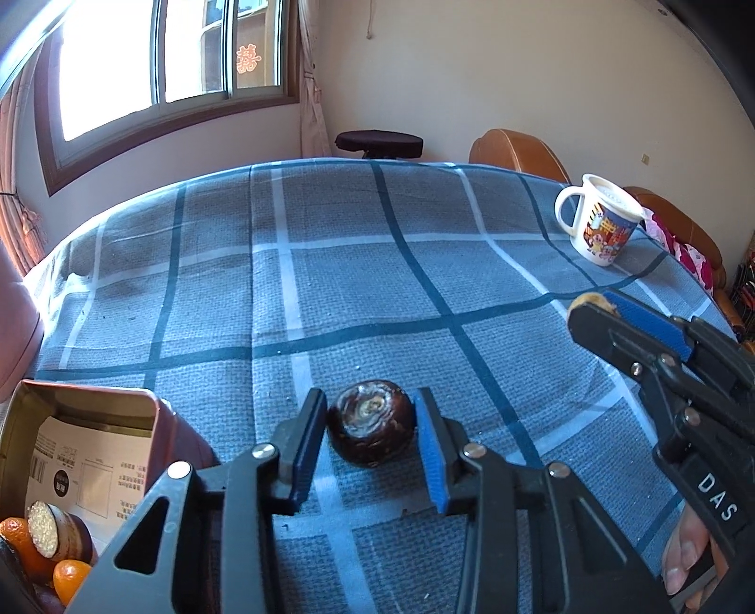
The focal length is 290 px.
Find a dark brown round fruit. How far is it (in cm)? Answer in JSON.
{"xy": [371, 429], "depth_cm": 10.9}
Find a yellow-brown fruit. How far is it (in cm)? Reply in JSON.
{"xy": [588, 298], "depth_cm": 10.1}
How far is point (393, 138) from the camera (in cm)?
166.7
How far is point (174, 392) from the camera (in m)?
0.143
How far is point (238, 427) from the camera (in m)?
0.134
